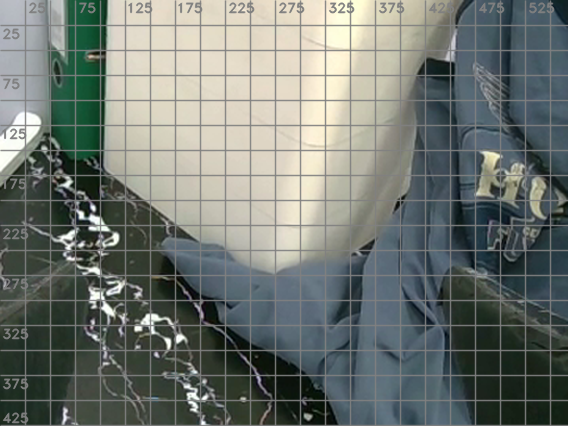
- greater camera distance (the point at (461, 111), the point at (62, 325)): The point at (461, 111)
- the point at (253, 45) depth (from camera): 0.460 m
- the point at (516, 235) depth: 0.455 m
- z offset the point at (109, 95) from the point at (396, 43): 0.139 m
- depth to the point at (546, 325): 0.104 m
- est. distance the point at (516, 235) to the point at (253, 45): 0.240 m
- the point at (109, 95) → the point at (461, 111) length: 0.339 m
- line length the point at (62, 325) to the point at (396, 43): 0.394 m
